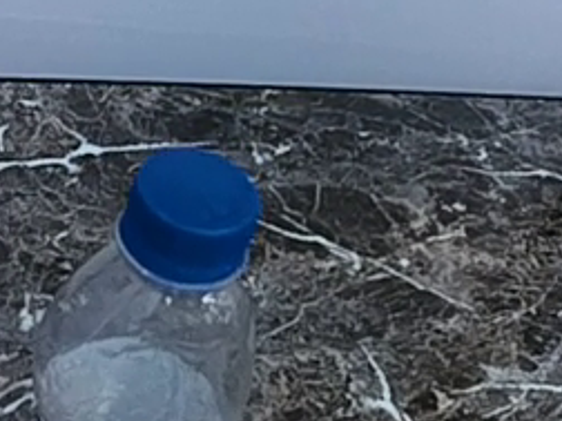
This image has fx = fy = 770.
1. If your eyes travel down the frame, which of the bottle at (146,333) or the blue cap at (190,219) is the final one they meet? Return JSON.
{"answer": "the bottle"}
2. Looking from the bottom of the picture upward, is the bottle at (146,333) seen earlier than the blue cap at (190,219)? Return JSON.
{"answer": "yes"}
